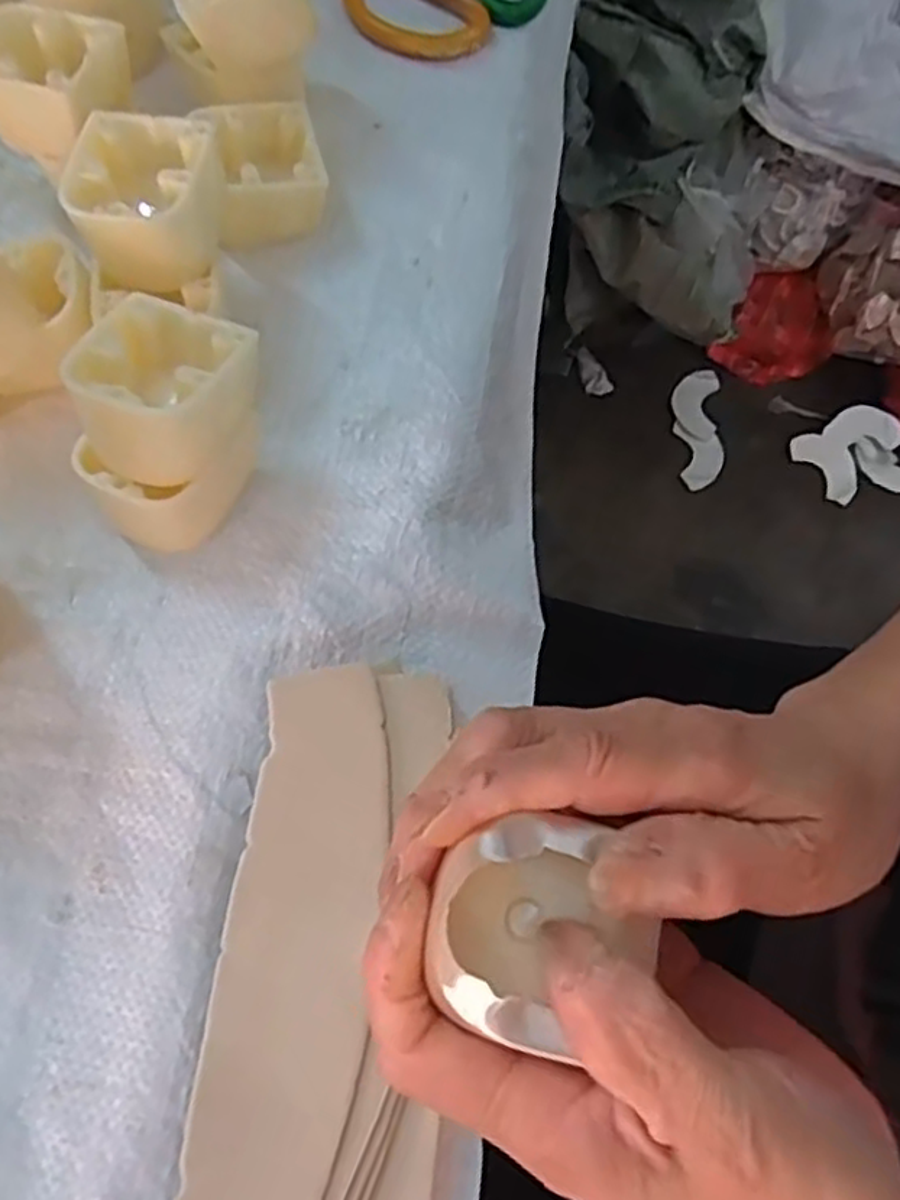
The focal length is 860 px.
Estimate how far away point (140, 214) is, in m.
0.318
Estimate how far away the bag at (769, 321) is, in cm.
116.3
